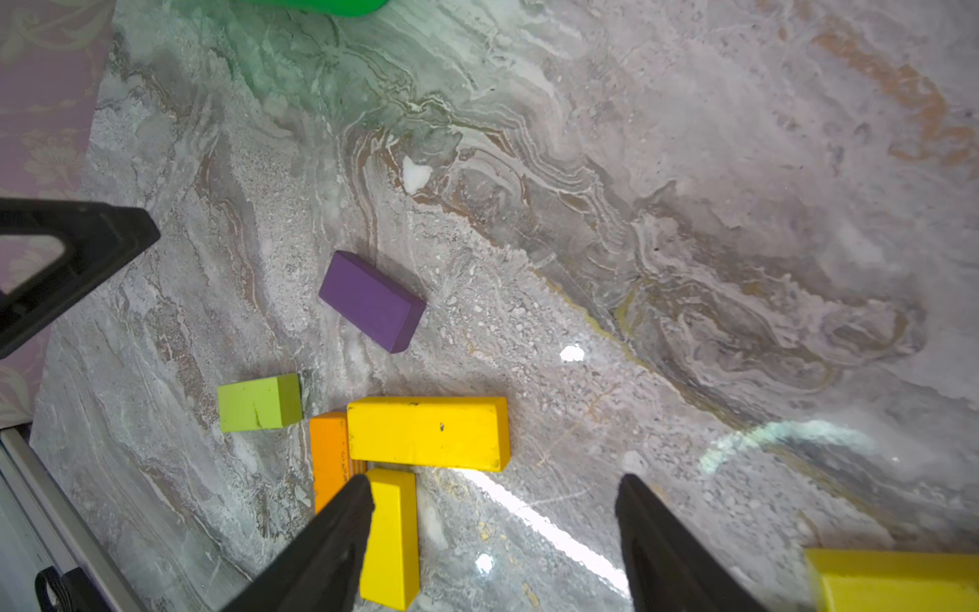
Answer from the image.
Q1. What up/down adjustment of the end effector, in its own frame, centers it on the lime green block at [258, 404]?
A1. 6.6 centimetres down

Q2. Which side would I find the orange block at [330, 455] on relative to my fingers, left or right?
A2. Left

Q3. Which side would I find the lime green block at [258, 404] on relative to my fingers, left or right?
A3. Left

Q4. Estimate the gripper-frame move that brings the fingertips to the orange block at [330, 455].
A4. 9.4 centimetres left / 7.7 centimetres down / 7.8 centimetres forward

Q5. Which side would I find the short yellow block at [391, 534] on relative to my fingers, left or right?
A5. Left

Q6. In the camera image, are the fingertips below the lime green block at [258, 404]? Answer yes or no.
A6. Yes

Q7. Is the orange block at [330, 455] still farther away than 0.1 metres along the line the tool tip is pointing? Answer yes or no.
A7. No

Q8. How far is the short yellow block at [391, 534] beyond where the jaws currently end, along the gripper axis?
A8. 4.9 centimetres

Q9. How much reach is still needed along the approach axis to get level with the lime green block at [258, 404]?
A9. 10.6 centimetres

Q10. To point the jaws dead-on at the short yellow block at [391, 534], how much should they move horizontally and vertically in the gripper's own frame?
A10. 5.3 centimetres left / 9.8 centimetres down

